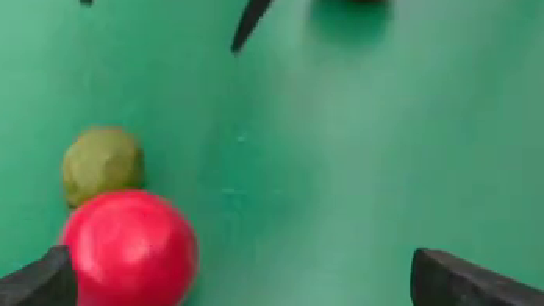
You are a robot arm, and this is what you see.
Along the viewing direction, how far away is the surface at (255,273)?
0.269 metres
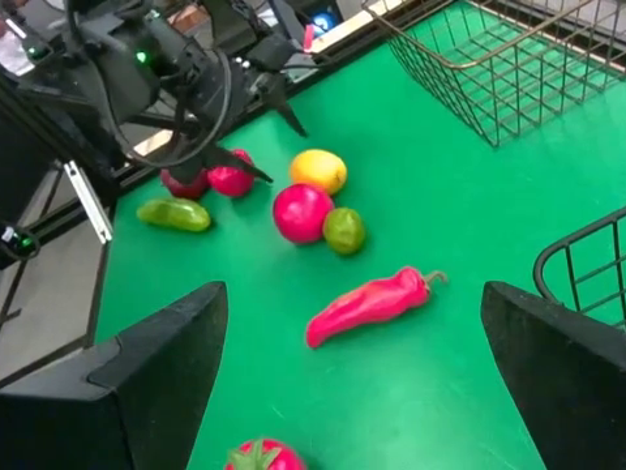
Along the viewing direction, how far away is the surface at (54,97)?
0.667 metres
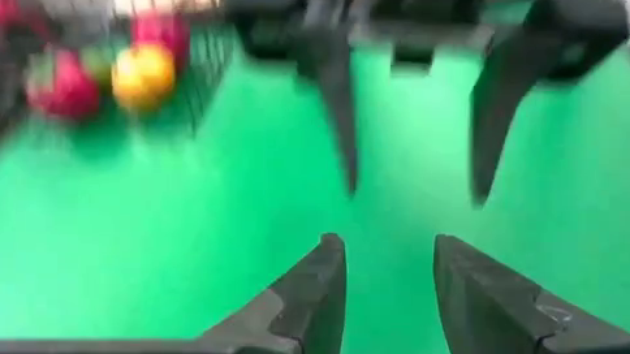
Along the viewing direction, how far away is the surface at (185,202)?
0.393 metres
